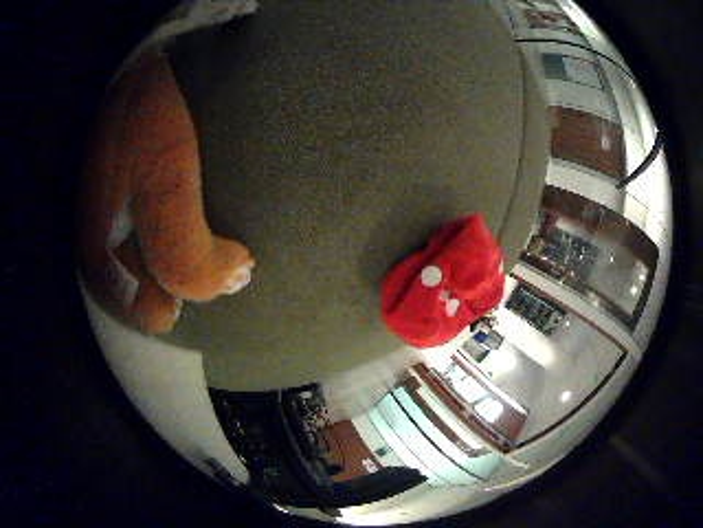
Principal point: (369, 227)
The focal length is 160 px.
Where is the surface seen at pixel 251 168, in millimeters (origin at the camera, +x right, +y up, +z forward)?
(-58, 27, 65)

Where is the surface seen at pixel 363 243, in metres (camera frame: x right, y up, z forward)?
(-0.006, -0.014, 0.116)

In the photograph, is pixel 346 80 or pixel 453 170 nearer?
pixel 346 80

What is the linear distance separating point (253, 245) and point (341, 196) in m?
0.058

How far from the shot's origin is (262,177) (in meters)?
0.070

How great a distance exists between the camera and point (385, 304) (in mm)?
96

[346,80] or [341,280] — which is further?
[341,280]

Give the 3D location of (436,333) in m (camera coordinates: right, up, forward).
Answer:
(0.039, -0.066, 0.082)

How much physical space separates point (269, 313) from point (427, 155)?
0.168 metres

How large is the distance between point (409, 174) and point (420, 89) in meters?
0.064

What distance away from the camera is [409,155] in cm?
10.8

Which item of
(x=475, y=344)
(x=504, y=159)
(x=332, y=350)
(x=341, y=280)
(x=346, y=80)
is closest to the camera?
(x=346, y=80)

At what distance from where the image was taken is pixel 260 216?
7.6 centimetres

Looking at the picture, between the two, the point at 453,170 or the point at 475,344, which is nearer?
the point at 453,170

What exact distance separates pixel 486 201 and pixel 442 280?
17.6cm

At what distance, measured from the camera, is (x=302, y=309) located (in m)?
0.111

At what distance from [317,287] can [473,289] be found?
10.4cm

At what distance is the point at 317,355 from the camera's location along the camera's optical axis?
142mm

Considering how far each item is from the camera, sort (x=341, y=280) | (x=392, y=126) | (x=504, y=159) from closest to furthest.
(x=392, y=126), (x=341, y=280), (x=504, y=159)

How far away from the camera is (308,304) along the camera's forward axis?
0.112 metres

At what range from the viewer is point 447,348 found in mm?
2087

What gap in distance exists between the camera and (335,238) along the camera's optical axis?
104 millimetres
